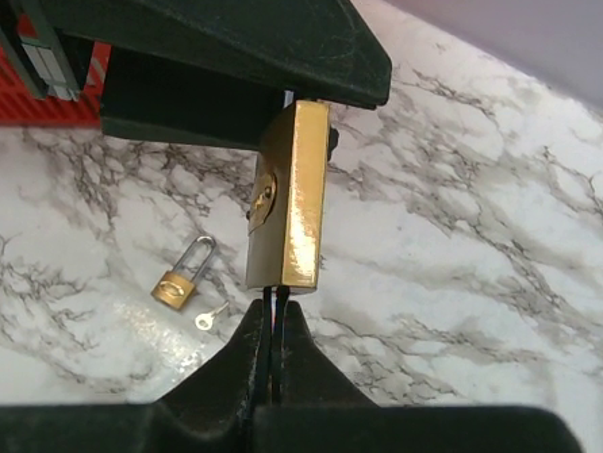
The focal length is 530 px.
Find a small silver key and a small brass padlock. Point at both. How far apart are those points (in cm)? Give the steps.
Small silver key: pixel (206, 319), depth ~ 45.7 cm
Small brass padlock: pixel (176, 288), depth ~ 45.9 cm
Difference in the image plane ~ 3.7 cm
Depth difference = 45.9 - 45.7 = 0.2 cm
Straight-line distance = sqrt(difference in the image plane**2 + depth difference**2) = sqrt(3.7**2 + 0.2**2) = 3.7 cm
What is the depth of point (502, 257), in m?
0.48
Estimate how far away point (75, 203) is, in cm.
51.5
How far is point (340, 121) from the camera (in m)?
0.56
